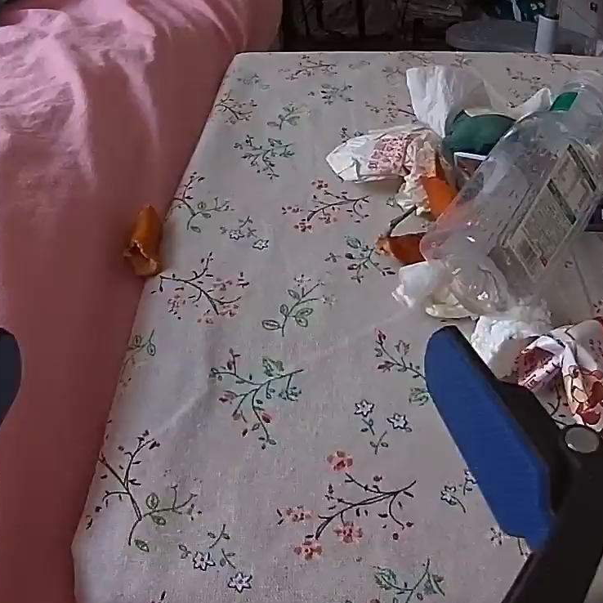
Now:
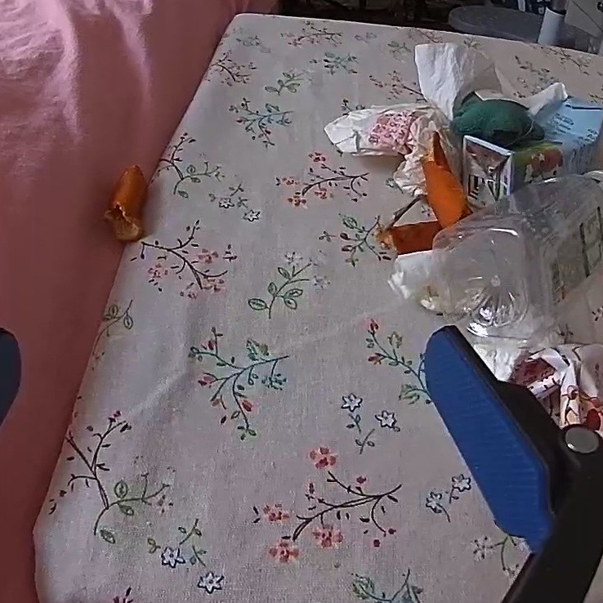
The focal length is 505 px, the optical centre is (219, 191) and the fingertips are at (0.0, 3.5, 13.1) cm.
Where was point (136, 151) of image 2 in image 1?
[148, 192]
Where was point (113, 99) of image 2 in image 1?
[124, 144]
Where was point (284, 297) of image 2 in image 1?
[295, 316]
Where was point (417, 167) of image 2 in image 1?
[417, 186]
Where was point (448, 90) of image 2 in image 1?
[439, 111]
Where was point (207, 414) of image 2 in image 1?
[229, 428]
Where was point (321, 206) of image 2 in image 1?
[326, 230]
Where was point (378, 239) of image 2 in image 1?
[381, 255]
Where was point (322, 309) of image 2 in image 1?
[331, 324]
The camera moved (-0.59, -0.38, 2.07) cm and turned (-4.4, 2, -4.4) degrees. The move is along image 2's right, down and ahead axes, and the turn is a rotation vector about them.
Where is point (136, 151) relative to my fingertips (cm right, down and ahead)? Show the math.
Match in image 1: (148, 192)
Lens distortion: small
With the camera's turn undone = (148, 192) rotated by (4.4, -2, 4.4) degrees = (131, 147)
Disparity in x = 131 − 136 = -5 px, too small to triangulate
Depth ≈ 33.6 cm
Right of the camera = (x − centre x) × depth / focal length = (136 − 219) × 33.6 / 505 = -5.5 cm
Down from the camera = (y − centre y) × depth / focal length = (151 − 191) × 33.6 / 505 = -2.7 cm
From the fingertips = (right, down, depth) − fingertips = (-5.5, -2.7, 33.6) − (0.0, 3.5, 13.1) = (-5.5, -6.2, 20.5) cm
Is that point where the fingertips would close? no
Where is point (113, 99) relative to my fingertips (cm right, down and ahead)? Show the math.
Match in image 1: (124, 144)
Lens distortion: small
With the camera's turn undone = (124, 144) rotated by (4.4, -2, 4.4) degrees = (110, 96)
Disparity in x = 110 − 113 = -3 px, too small to triangulate
Depth ≈ 35.1 cm
Right of the camera ≈ -7.6 cm
Down from the camera ≈ -6.6 cm
From the fingertips = (right, down, depth) − fingertips = (-7.6, -6.6, 35.1) − (0.0, 3.5, 13.1) = (-7.6, -10.1, 22.0) cm
Is that point where the fingertips would close? no
